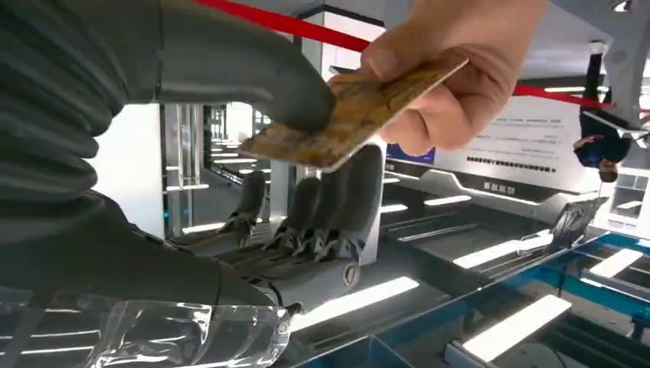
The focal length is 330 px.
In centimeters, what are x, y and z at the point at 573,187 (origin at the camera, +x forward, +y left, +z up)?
(554.2, -419.2, -1.7)

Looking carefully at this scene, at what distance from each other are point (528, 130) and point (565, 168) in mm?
893

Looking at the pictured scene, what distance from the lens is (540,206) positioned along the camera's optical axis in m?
5.93

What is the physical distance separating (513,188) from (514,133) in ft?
3.36

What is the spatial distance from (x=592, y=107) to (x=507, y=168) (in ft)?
13.88

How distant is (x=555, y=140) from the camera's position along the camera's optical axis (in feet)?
18.69

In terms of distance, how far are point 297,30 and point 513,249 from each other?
4144 millimetres

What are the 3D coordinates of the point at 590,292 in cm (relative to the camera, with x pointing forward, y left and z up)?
(339.0, -274.0, -109.7)

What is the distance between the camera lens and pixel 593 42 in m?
3.55

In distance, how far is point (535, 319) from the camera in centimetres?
269.9

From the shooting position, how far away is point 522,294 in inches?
139.21

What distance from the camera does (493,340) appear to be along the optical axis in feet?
7.89

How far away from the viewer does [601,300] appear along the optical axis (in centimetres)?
330.8

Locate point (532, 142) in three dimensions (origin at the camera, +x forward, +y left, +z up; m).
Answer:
(5.955, -3.744, 0.788)

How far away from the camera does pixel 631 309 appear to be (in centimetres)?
311.3

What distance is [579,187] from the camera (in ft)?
18.02

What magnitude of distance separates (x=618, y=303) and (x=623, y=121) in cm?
196.9

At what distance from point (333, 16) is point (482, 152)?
4777 millimetres
